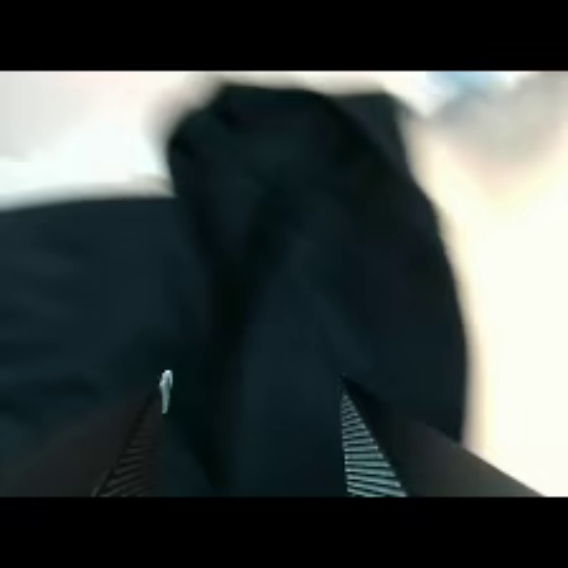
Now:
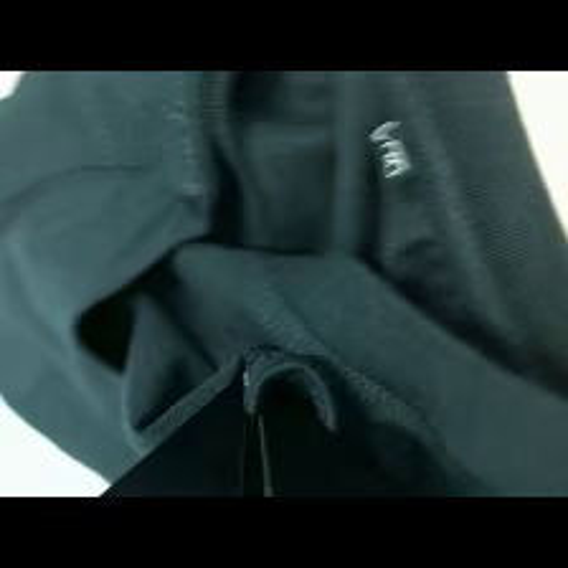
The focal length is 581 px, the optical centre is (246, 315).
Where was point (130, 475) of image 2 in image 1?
on the gripper
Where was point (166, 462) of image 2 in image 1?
on the gripper
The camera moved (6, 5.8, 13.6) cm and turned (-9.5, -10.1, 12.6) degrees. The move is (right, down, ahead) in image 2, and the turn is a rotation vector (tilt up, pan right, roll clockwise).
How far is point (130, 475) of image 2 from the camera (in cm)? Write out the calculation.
Same point in image 1: it moves with the camera, so can't triangulate
Depth by eye ≈ 12.9 cm
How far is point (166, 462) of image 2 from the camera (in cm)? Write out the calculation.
Same point in image 1: it moves with the camera, so can't triangulate
Depth by eye ≈ 13.4 cm
